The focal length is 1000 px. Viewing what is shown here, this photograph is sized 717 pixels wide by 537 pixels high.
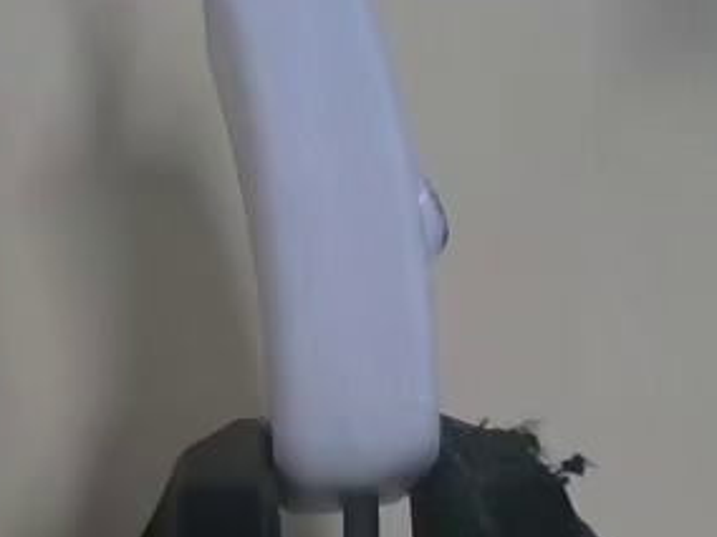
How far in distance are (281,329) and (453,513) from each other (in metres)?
0.020

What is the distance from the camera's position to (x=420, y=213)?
0.292 feet

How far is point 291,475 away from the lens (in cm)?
8.2

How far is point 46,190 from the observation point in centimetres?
13.4

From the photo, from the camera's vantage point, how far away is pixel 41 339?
0.125 metres

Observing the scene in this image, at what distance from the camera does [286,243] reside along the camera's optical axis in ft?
0.277

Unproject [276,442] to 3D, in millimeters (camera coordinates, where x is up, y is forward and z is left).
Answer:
(-15, 82, 7)

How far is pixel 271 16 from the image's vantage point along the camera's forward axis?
3.66 inches

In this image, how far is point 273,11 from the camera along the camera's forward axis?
0.093m

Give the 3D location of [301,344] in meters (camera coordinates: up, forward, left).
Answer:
(-0.006, 0.082, 0.005)

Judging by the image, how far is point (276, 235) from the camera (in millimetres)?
85

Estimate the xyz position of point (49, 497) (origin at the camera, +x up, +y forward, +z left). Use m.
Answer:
(-0.027, 0.112, 0.036)

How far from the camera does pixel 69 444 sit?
11.6 centimetres
